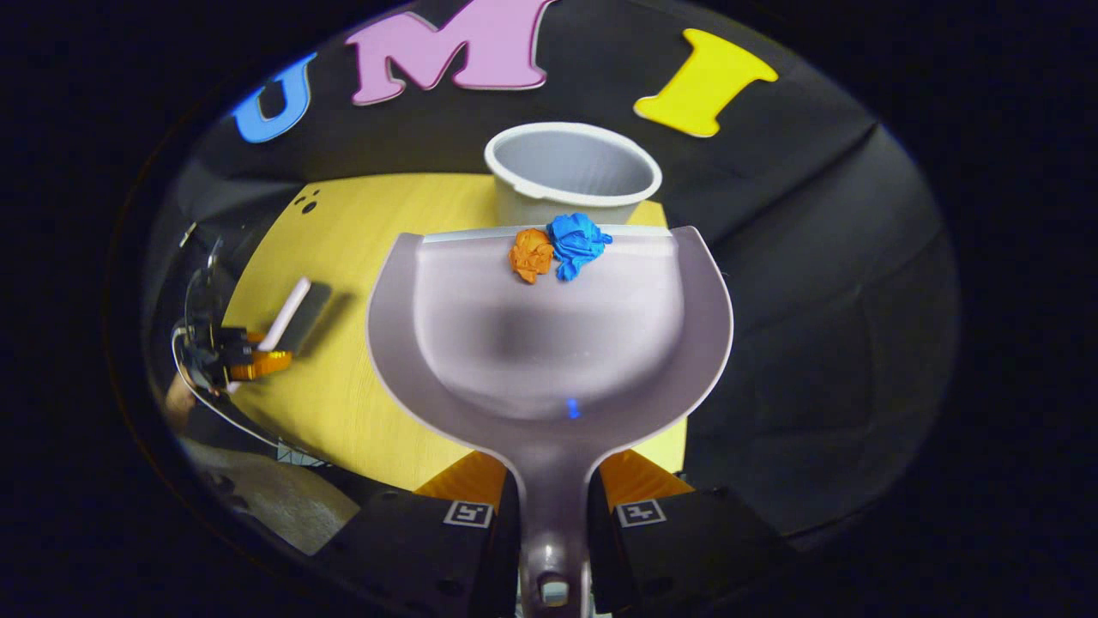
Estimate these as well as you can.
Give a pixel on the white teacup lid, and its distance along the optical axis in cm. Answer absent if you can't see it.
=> absent
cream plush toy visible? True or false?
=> false
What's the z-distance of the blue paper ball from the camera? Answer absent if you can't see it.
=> It's about 17.3 cm away.
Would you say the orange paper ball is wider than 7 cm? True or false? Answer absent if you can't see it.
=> false
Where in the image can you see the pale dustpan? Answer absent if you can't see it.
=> (550,343)
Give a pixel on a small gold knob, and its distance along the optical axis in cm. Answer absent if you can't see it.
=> absent
